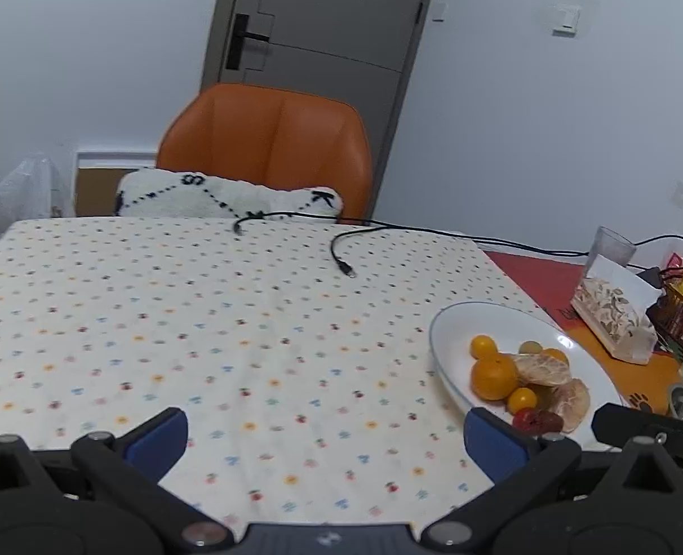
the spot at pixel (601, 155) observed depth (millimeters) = 914
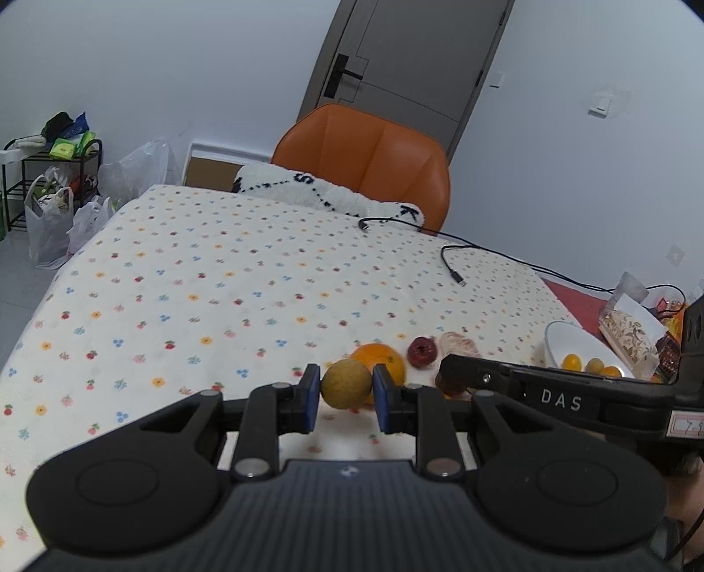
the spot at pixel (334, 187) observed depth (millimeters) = 778
